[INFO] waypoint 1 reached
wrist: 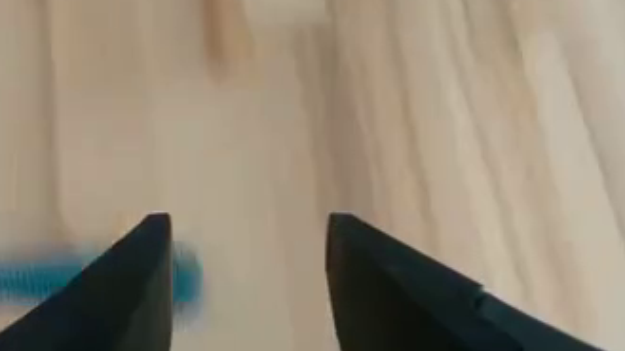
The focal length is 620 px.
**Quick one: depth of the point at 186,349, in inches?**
Roughly 9.9 inches.

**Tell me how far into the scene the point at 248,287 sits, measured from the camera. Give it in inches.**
Roughly 10.4 inches.

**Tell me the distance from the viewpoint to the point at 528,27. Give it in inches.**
Roughly 13.0 inches.

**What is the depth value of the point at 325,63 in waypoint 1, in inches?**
Roughly 11.7 inches.

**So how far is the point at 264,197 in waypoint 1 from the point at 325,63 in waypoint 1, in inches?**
Roughly 2.9 inches.

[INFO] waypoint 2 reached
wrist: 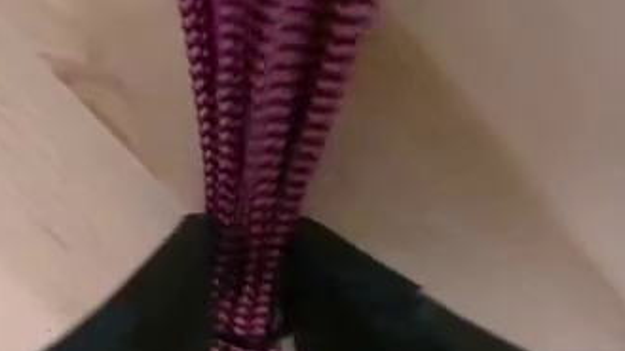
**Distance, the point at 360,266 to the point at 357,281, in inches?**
Roughly 0.2 inches.

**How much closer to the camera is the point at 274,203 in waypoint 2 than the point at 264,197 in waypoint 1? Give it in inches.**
6.8 inches.

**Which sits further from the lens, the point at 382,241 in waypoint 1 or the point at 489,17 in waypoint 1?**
The point at 489,17 in waypoint 1.

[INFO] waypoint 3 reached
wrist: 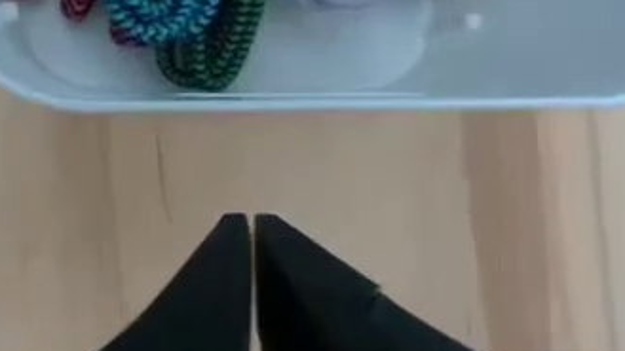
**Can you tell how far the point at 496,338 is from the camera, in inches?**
Roughly 8.7 inches.

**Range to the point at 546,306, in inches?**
Roughly 9.0 inches.

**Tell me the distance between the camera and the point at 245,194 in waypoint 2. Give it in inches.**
Roughly 4.0 inches.

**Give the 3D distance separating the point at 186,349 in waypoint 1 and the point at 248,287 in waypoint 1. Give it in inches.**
Roughly 1.4 inches.

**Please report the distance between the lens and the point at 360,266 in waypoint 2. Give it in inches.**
Roughly 3.4 inches.

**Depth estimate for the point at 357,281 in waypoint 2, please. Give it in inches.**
Roughly 3.2 inches.

